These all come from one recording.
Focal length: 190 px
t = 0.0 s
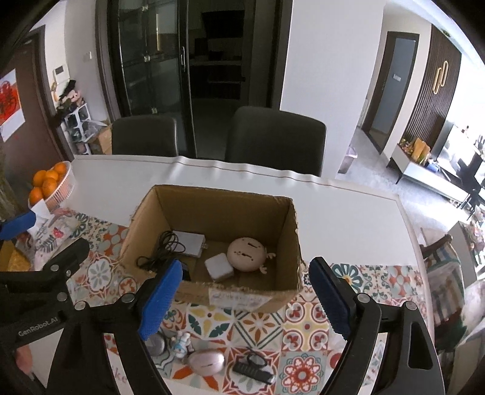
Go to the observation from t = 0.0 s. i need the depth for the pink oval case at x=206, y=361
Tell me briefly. The camera is 224 mm from the pink oval case at x=206, y=361.
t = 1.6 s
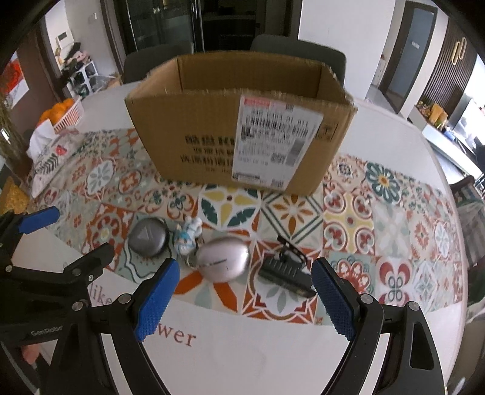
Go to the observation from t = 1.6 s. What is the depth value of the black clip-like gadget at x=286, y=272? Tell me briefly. Estimated at 195 mm.
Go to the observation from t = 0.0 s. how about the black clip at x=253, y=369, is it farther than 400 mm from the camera No.
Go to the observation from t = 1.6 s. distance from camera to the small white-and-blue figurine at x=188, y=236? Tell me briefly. Estimated at 218 mm.
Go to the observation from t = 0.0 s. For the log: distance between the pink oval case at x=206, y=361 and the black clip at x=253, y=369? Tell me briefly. Looks like 78 mm.
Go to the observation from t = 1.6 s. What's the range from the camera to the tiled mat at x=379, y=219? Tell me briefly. Estimated at 253 mm.
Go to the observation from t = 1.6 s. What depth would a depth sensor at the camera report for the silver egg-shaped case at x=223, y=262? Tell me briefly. 198 mm or so.
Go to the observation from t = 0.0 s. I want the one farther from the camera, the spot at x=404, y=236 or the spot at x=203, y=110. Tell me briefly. Probably the spot at x=203, y=110.
